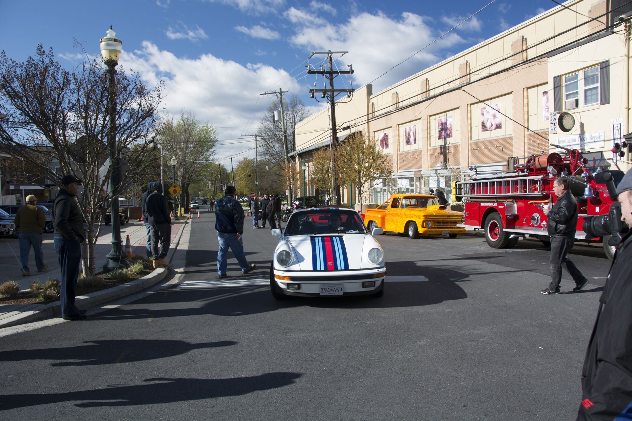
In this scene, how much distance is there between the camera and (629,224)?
1897mm

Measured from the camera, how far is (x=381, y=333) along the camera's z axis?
5133 mm

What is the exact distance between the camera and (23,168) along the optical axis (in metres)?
7.28

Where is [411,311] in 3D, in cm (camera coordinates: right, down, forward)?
(130, 138, 604)

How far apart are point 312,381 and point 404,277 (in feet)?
16.3

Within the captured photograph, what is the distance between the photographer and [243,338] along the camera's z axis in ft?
16.6

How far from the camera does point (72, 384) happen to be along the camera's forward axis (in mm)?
3857

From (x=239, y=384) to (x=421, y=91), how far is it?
29.5 meters

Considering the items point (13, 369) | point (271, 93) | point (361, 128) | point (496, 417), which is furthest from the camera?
point (271, 93)

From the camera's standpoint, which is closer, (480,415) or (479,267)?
(480,415)

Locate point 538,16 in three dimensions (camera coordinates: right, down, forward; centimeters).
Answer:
(1065, -929, 2127)

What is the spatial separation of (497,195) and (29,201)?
38.9 feet

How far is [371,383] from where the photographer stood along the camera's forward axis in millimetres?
3789

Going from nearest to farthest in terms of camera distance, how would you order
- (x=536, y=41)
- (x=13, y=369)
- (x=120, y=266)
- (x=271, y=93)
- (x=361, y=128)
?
1. (x=13, y=369)
2. (x=120, y=266)
3. (x=536, y=41)
4. (x=361, y=128)
5. (x=271, y=93)

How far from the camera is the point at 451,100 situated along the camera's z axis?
2752 cm

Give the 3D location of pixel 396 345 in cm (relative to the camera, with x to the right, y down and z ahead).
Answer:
(86, 144, 470)

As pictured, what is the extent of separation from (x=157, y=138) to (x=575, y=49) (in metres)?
17.8

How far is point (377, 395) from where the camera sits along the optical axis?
3553mm

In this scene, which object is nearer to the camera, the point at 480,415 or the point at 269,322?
the point at 480,415

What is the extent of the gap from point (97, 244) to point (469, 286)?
13.1m

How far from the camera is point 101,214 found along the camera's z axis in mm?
8398

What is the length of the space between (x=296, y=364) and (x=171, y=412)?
127cm

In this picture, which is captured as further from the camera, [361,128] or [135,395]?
[361,128]
